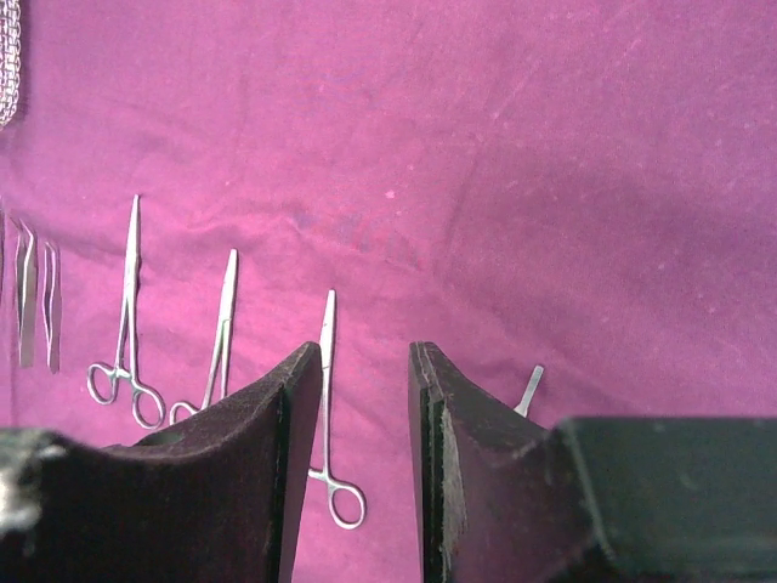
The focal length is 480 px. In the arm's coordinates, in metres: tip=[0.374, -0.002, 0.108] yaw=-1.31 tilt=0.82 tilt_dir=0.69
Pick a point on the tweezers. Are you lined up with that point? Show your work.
Tweezers: at (28, 243)
Going straight down, the gripper lands at: (443, 304)
Gap right in the image ≈ -0.307 m
Gap up in the image ≈ 0.022 m
Image right, in the arm's axes = (cos(yaw), sin(yaw)) = (cos(-1.31), sin(-1.31)) = (0.258, -0.966)
Image up, in the arm's axes = (-sin(yaw), cos(yaw)) = (0.966, 0.258)
Move = gap right * image right + gap up * image up = -0.307 * (0.258, -0.966) + 0.022 * (0.966, 0.258) = (-0.058, 0.302) m
Target = tip + move = (0.374, -0.002) + (-0.058, 0.302) = (0.316, 0.300) m
Length of the move = sqrt((-0.058)^2 + 0.302^2) = 0.308 m
Lined up (within 0.02 m)? 0.308 >= 0.02, so no
